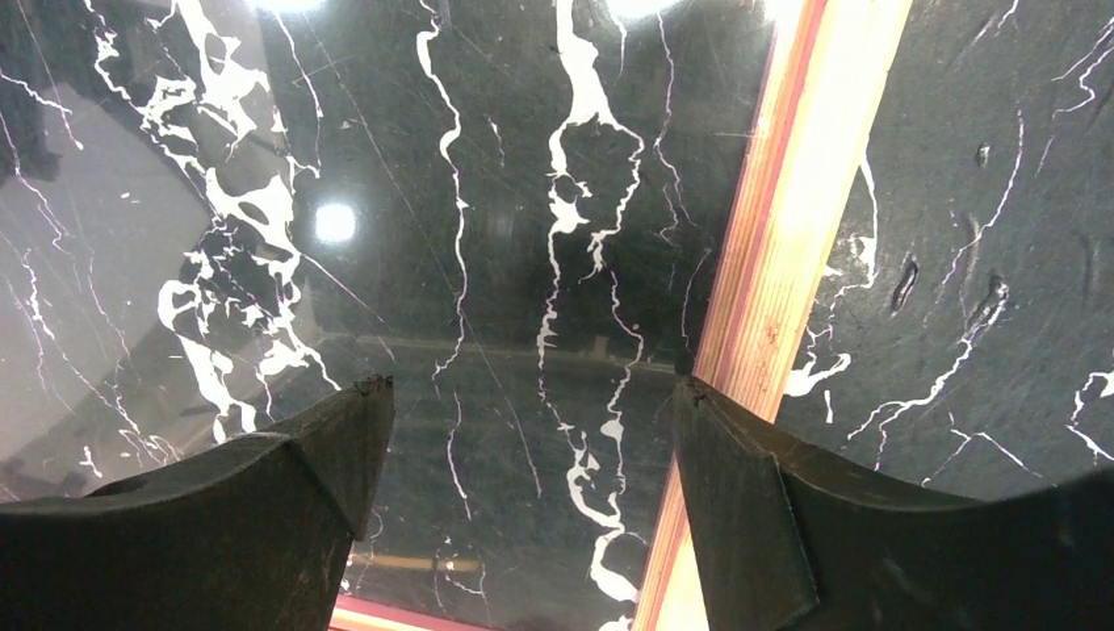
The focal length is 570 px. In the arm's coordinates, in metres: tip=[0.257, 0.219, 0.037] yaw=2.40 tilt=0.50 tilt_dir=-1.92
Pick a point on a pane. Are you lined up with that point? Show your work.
Pane: at (431, 174)
Spot straight below the gripper: (547, 348)
Offset right in the image ≈ -0.030 m
Offset up in the image ≈ 0.051 m
Image right, in the arm's axes = (cos(yaw), sin(yaw)) = (cos(2.40), sin(2.40)) = (-0.737, 0.675)
Image up, in the arm's axes = (-sin(yaw), cos(yaw)) = (-0.675, -0.737)
Move = offset right × image right + offset up × image up = -0.030 × (-0.737, 0.675) + 0.051 × (-0.675, -0.737) = (-0.012, -0.058) m
Goal = tip + move = (0.257, 0.219) + (-0.012, -0.058) = (0.245, 0.161) m
Length of the move = √((-0.012)² + (-0.058)²) = 0.059 m
Lined up (within 0.02 m)? 0.059 ≥ 0.02, so no
